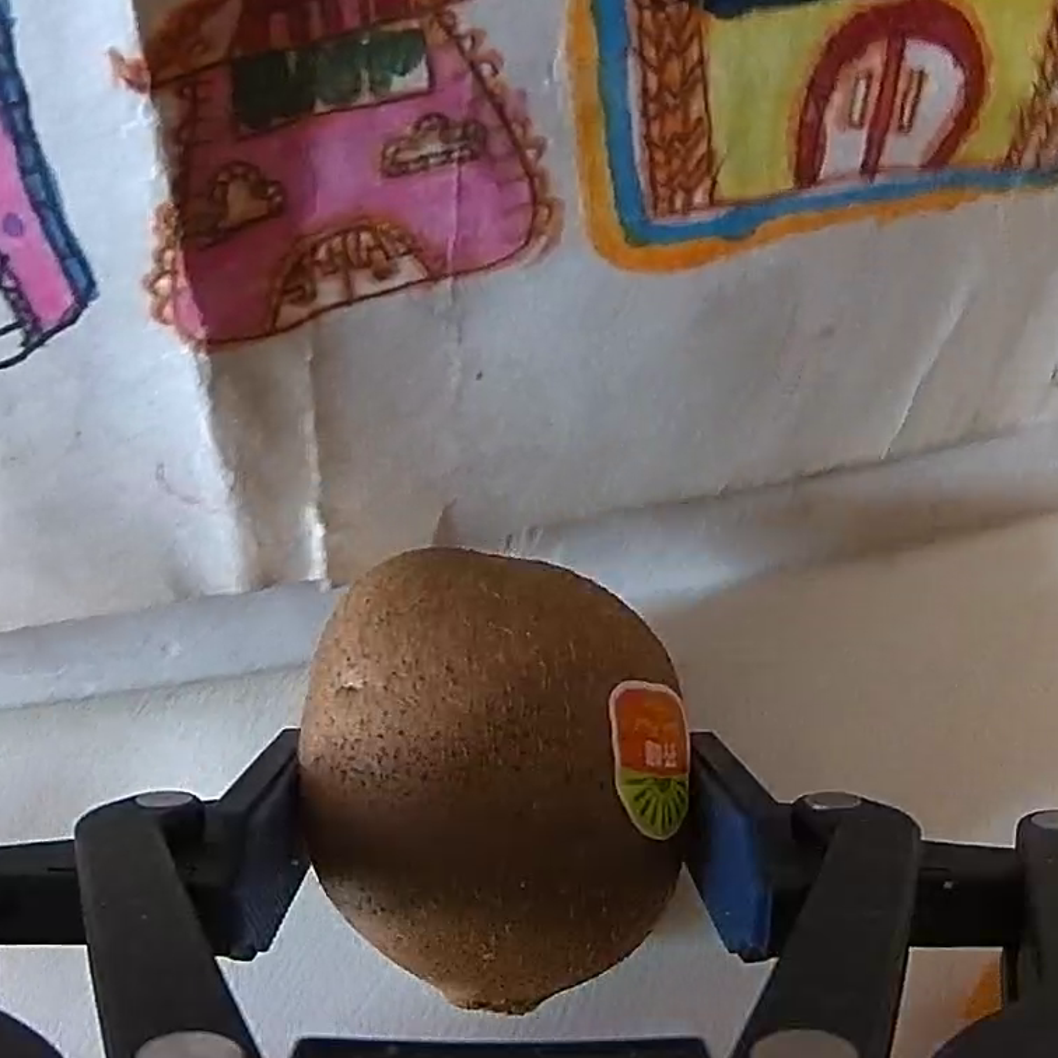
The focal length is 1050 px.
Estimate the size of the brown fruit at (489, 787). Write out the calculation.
True size ≈ 5.8 cm
Opposite edges: (484, 554), (495, 1010)
Apparent size = √((495 − 484)² + (1010 − 554)²) = 456 px
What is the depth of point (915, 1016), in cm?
13.7
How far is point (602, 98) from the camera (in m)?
0.12
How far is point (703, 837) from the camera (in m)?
0.12
